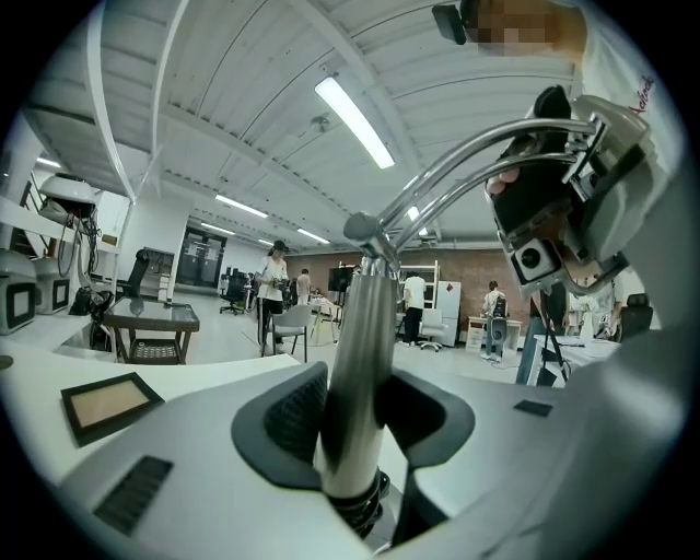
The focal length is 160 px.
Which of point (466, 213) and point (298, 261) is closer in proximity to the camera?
point (466, 213)

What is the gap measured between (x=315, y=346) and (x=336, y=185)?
285.9 cm

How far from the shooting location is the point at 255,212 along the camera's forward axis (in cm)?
327.9

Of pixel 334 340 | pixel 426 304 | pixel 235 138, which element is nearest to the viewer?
pixel 235 138

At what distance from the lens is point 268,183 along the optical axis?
2836mm

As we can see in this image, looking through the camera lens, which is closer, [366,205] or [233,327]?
[233,327]

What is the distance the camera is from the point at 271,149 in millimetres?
1979

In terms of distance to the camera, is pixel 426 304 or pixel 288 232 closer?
pixel 426 304

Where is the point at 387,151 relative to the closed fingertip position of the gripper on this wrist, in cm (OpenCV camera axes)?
(43.1, -140.6, 139.1)

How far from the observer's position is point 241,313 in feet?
12.720

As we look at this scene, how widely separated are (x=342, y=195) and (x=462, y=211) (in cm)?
248.5

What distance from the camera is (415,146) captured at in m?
1.680

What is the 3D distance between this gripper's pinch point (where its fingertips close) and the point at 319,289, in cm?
498.2

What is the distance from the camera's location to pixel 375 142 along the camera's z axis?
140.0 centimetres

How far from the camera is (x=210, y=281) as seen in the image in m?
4.463

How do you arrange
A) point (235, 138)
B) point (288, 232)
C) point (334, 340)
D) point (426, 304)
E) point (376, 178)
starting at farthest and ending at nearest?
1. point (288, 232)
2. point (426, 304)
3. point (334, 340)
4. point (376, 178)
5. point (235, 138)

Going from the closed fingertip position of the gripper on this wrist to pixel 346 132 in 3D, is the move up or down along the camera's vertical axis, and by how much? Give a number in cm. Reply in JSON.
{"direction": "up", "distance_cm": 184.2}

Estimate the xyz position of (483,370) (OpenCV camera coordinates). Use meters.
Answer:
(2.158, 1.475, 1.952)

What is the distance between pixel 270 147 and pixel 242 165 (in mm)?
804

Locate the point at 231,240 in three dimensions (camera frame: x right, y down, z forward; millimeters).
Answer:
(-3730, -1191, 4638)

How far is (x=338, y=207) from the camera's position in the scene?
3526mm

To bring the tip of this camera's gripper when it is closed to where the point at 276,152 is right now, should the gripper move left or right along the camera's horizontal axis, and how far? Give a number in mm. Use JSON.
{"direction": "left", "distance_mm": 952}

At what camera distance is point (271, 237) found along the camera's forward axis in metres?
5.139

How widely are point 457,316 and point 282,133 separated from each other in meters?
4.593

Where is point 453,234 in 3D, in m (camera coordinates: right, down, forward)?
(2.890, -1.152, 3.965)

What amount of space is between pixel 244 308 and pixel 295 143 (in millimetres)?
4115

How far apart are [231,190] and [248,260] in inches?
93.12
